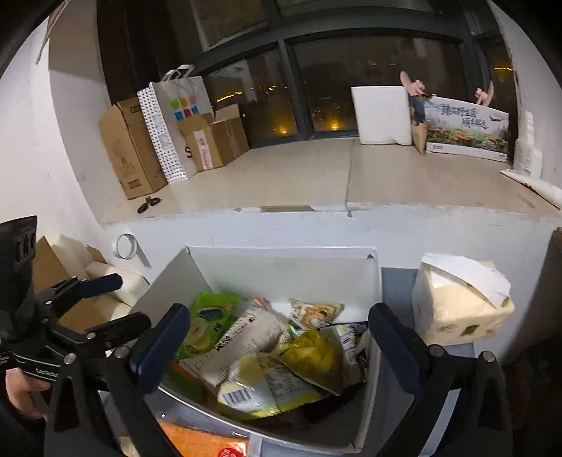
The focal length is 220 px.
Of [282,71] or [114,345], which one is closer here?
[114,345]

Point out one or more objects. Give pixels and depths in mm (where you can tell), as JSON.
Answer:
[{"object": "yellow bag", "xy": [260, 386], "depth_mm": 143}, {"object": "paper-topped carton", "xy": [460, 302]}]

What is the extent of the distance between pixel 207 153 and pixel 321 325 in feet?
2.185

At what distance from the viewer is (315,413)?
18.1cm

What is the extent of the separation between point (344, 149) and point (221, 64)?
63.0cm

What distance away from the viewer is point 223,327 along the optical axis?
0.284 m

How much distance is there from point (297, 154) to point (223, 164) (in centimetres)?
26.4

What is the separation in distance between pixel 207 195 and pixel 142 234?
0.841ft

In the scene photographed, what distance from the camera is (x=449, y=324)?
0.555 ft

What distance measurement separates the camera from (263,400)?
13.5 cm

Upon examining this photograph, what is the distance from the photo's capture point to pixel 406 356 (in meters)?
0.064

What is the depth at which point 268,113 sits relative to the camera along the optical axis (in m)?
0.759

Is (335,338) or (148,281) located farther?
(148,281)

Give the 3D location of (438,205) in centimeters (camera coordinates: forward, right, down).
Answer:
(24.5, 23.4, -5.4)

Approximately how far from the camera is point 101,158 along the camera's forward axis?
0.628 meters

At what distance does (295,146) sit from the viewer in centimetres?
69.9

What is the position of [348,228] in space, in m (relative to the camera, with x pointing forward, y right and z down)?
(0.321, 0.111, -0.022)

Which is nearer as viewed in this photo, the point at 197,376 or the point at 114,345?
the point at 114,345
